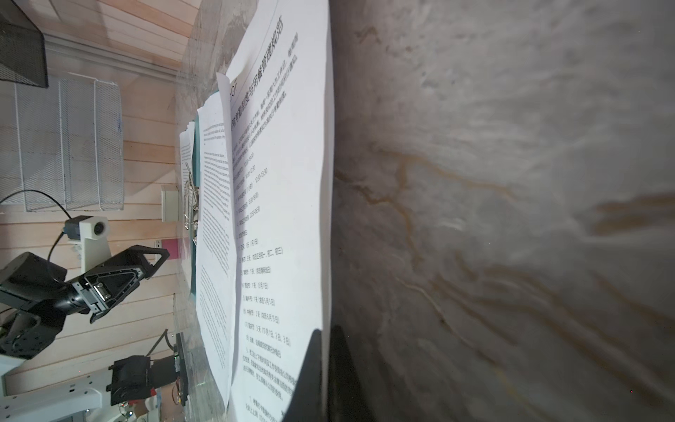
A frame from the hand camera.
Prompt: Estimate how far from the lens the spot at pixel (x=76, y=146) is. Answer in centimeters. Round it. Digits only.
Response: 67

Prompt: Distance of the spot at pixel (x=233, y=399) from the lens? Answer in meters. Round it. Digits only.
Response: 0.21

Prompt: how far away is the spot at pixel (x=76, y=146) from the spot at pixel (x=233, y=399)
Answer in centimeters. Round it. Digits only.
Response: 84

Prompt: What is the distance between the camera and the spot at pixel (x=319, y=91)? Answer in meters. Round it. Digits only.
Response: 0.10

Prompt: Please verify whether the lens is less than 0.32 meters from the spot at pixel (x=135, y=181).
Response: No.

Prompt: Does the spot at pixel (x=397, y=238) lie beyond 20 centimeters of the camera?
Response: No.

